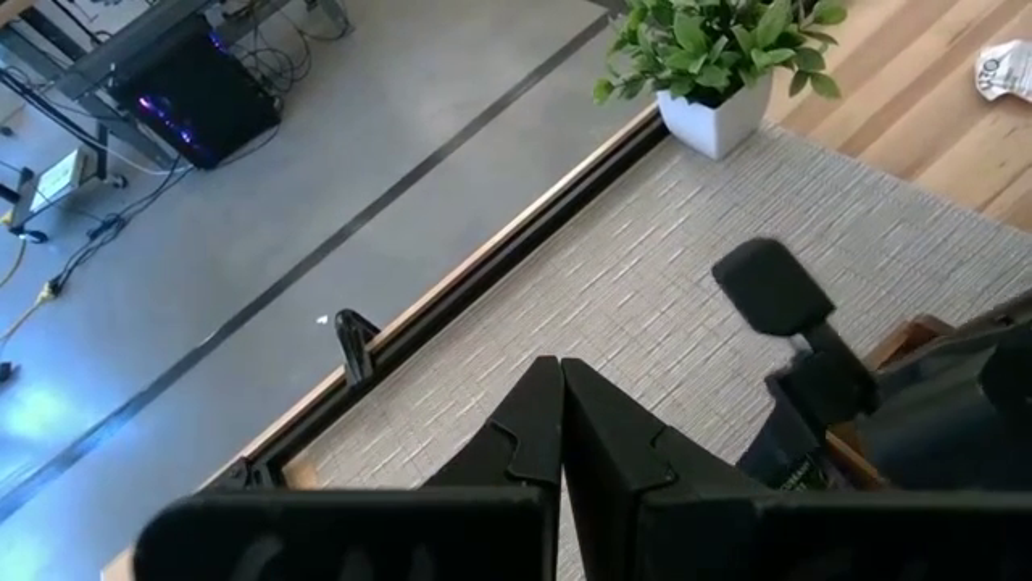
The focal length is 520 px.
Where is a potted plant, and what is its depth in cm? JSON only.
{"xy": [703, 47], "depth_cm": 35.1}
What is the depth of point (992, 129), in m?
0.38
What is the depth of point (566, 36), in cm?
214.6
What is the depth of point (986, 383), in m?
0.15
